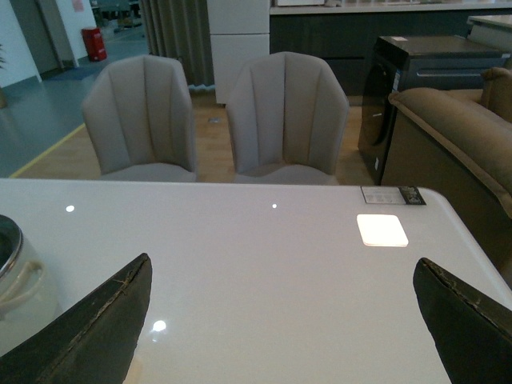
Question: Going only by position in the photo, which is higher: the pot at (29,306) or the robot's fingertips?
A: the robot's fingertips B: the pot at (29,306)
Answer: A

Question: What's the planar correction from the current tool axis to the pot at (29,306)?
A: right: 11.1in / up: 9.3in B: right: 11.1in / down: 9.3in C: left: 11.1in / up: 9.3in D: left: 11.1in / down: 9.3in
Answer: D

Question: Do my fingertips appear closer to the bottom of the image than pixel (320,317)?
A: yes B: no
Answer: B

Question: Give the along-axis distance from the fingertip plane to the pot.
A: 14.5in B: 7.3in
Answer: B

